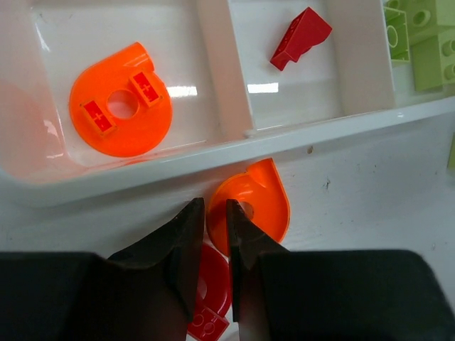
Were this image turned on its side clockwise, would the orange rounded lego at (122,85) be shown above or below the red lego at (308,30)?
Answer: Above.
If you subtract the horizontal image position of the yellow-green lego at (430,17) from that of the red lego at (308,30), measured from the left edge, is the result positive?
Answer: No.
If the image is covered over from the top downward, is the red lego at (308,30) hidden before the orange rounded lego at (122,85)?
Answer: Yes.
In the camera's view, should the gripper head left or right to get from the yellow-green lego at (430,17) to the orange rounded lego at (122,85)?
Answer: Left.
